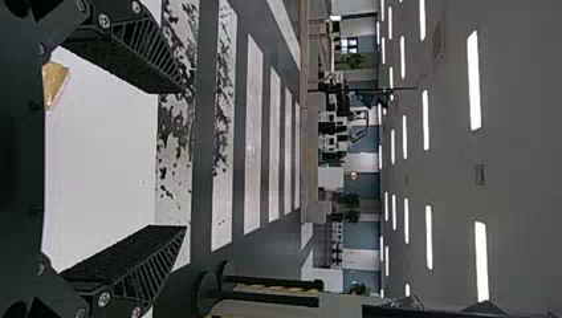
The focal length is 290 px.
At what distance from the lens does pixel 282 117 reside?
4.851 metres

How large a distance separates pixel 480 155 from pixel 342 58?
1188.7 centimetres

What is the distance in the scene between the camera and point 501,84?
3.028 metres

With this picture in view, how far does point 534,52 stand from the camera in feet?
8.208

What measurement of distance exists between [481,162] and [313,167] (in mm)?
4264

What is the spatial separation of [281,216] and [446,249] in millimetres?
2831

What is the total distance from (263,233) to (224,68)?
7.024 feet

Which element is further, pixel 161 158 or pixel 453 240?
pixel 453 240

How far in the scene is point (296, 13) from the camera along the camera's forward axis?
6.125m

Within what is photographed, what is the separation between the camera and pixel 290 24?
557.3 centimetres

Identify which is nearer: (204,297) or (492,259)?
(204,297)

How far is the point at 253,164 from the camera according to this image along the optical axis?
3.413 meters

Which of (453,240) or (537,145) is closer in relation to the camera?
(537,145)

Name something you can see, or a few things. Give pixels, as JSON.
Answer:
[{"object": "bag", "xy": [55, 82]}]

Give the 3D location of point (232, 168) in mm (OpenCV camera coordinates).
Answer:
(-513, 108, 2797)

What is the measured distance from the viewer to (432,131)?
5.555 m

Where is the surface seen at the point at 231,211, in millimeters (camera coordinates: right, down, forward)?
(-520, 514, 2763)

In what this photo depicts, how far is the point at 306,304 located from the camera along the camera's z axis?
2.004 meters
